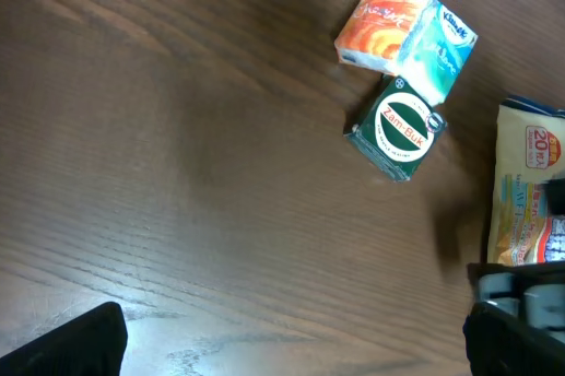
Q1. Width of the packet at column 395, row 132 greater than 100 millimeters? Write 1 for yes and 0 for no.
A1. 0

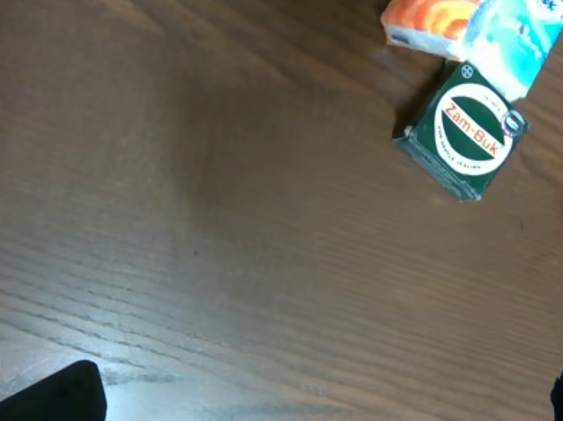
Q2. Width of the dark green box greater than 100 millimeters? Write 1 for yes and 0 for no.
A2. 0

